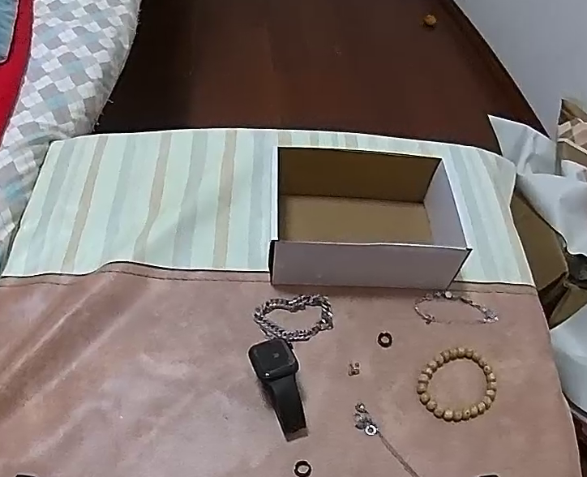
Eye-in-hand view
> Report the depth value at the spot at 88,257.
approximately 18.8 inches
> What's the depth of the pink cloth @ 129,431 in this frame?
approximately 14.7 inches
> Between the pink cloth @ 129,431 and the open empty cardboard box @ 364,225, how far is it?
approximately 12.3 inches
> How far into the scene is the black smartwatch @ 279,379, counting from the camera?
approximately 14.6 inches
